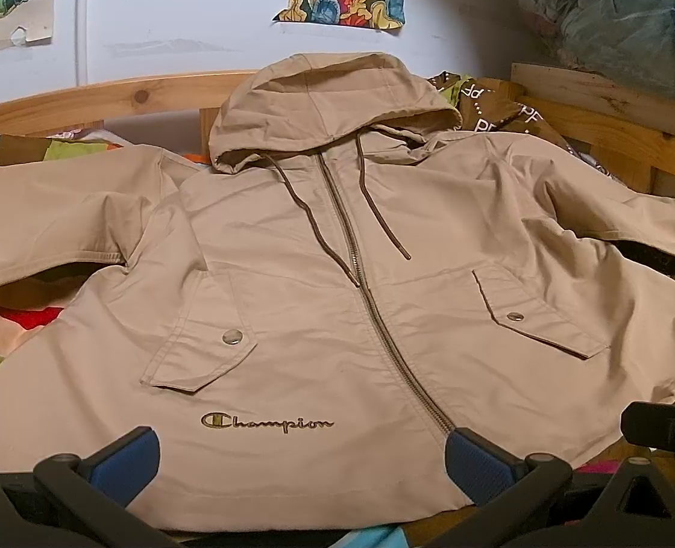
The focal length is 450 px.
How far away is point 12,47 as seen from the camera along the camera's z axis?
0.495 metres

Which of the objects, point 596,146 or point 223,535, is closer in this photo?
point 223,535

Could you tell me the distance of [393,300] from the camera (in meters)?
0.353

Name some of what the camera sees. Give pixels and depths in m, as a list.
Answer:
- beige hooded jacket (311, 279): 0.362 m
- wooden bed rail (70, 105): 0.519 m

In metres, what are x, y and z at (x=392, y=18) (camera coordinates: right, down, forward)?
(0.101, -0.451, 0.696)

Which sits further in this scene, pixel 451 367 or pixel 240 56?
pixel 240 56

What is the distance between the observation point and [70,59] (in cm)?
54.5

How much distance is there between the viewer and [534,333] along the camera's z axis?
316mm

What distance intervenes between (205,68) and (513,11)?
0.609 m

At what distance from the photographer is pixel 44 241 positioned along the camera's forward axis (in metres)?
0.309

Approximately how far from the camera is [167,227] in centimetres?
38.9

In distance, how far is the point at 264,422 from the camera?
212 mm

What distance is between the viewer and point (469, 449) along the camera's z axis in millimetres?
114

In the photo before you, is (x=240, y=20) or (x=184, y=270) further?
(x=240, y=20)

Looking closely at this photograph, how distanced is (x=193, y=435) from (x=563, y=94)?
30.25 inches

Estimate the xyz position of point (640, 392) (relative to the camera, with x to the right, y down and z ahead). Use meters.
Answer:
(0.213, 0.075, 0.254)

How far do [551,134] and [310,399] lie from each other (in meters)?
0.505

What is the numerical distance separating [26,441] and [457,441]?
0.185m
